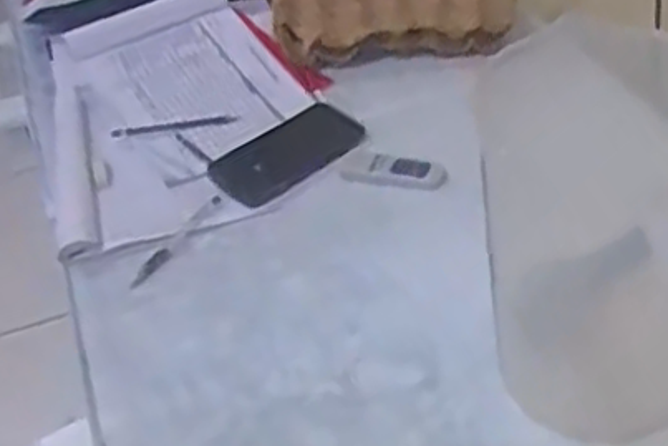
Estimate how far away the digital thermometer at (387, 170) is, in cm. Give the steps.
Edge pixels: (341, 165), (447, 177)
True span parallel to the image plane: about 11.4 cm
Apparent span = sqrt((447 - 341)^2 + (177 - 165)^2) = 107 px
Focal length: about 970 px
Depth = focal length * true span / apparent span = 970 * 11.4 / 107 = 103.3 cm
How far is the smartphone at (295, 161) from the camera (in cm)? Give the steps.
Edge pixels: (223, 192), (353, 119)
True span parallel to the image plane: about 16.6 cm
Apparent span = sqrt((353 - 223)^2 + (192 - 119)^2) = 149 px
Depth = focal length * true span / apparent span = 970 * 16.6 / 149 = 108.1 cm
